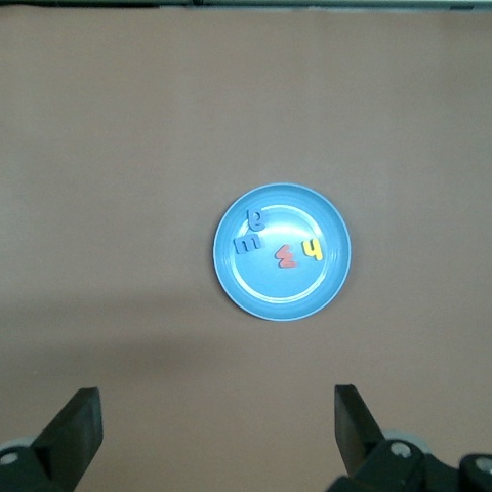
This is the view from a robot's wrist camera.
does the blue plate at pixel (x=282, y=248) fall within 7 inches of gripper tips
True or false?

False.

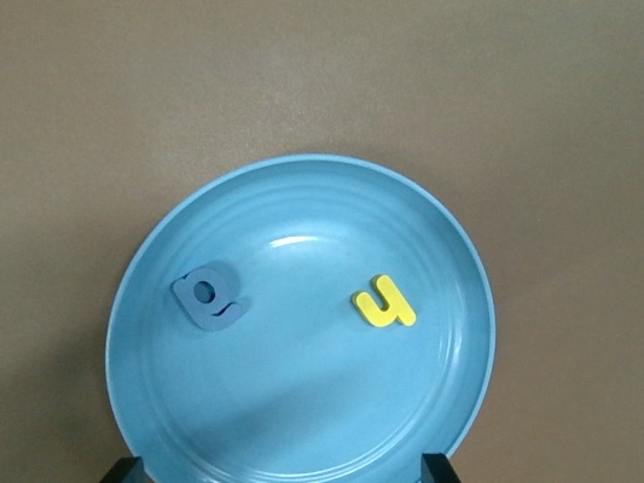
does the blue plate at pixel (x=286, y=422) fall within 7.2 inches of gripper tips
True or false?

True.

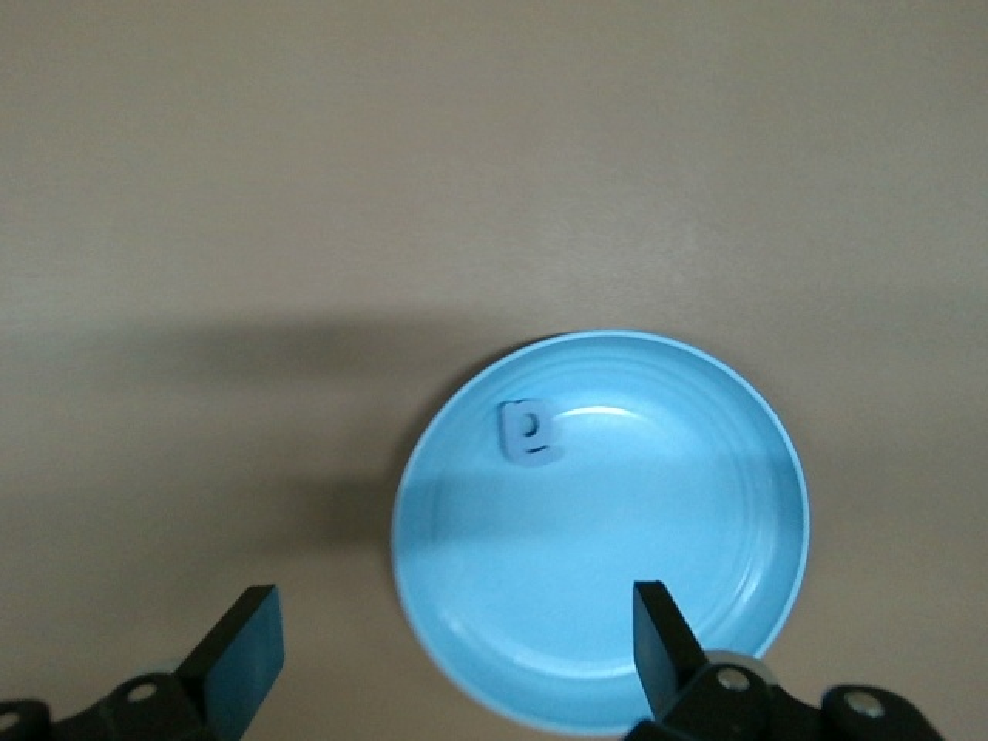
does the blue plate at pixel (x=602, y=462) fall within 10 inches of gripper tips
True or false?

True.

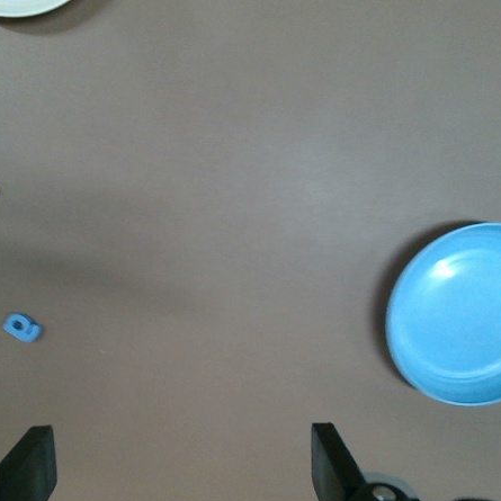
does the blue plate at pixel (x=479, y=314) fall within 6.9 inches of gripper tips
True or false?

False.

